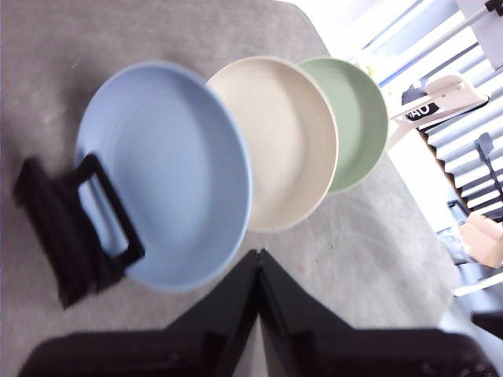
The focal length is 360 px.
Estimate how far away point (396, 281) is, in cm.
68.3
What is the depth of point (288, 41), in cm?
81.9
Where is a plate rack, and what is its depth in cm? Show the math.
Position in the image: (71, 231)
Endpoints: (37, 237), (120, 200)
Size in pixels = √((120 − 37)² + (237 − 200)²) = 91 px
Real size ≈ 8.3 cm
Distance = focal length × real size / size in pixels = 360 × 8.3 / 91 = 32.8 cm
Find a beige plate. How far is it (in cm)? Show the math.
Position in the image: (295, 157)
Endpoints: (258, 56), (304, 218)
Size in pixels = √((304 − 258)² + (218 − 56)²) = 168 px
Real size ≈ 18.8 cm
Distance = focal length × real size / size in pixels = 360 × 18.8 / 168 = 40.3 cm
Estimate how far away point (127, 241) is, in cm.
33.4
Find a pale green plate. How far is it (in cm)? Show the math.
Position in the image: (357, 118)
Endpoints: (336, 59), (364, 176)
Size in pixels = √((364 − 336)² + (176 − 59)²) = 120 px
Real size ≈ 16.5 cm
Distance = focal length × real size / size in pixels = 360 × 16.5 / 120 = 49.5 cm
